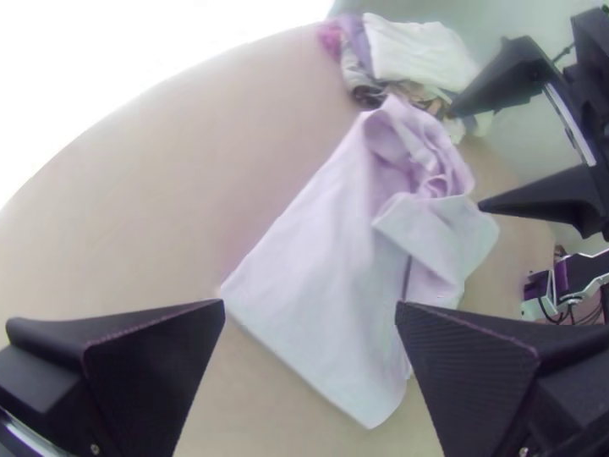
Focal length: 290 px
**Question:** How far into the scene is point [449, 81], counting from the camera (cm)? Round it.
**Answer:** 40 centimeters.

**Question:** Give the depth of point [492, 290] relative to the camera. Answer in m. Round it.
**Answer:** 0.39 meters.

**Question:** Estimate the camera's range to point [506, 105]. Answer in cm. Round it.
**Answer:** 18 centimeters.

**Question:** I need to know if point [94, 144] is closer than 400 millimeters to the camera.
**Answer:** Yep.

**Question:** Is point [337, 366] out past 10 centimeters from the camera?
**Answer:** Yep.

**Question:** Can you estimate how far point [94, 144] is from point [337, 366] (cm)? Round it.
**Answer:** 36 centimeters.

